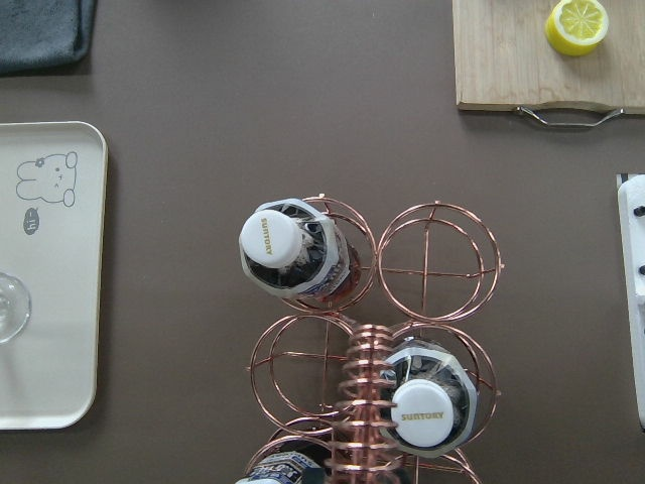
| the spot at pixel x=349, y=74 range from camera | 514 millimetres. |
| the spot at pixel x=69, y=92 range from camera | 511 millimetres. |
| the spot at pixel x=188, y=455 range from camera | 448 millimetres. |
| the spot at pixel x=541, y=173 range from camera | 494 millimetres. |
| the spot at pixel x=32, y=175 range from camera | 493 millimetres. |
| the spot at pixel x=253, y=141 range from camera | 501 millimetres. |
